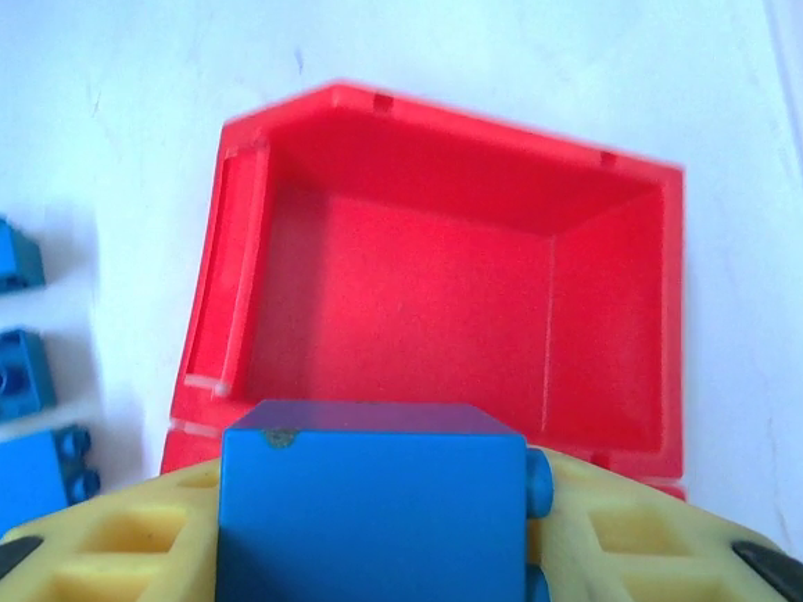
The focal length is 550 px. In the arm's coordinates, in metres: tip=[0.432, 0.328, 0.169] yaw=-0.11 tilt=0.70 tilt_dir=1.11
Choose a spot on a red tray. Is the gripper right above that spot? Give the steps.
Red tray: at (407, 250)
Going straight down, the gripper lands at: (283, 420)
Error right in the picture ~ 0.056 m
Error up in the picture ~ 0.080 m
Picture right, in the arm's axes = (cos(yaw), sin(yaw)) = (cos(-0.11), sin(-0.11)) = (0.994, -0.110)
Picture up, in the arm's axes = (-sin(yaw), cos(yaw)) = (0.110, 0.994)
Move = error right * picture right + error up * picture up = 0.056 * (0.994, -0.110) + 0.080 * (0.110, 0.994) = (0.064, 0.073) m
Goal = tip + move = (0.432, 0.328) + (0.064, 0.073) = (0.496, 0.401) m
Length of the move = sqrt(0.064**2 + 0.073**2) = 0.097 m
Lined up (within 0.02 m)? 0.097 >= 0.02, so no
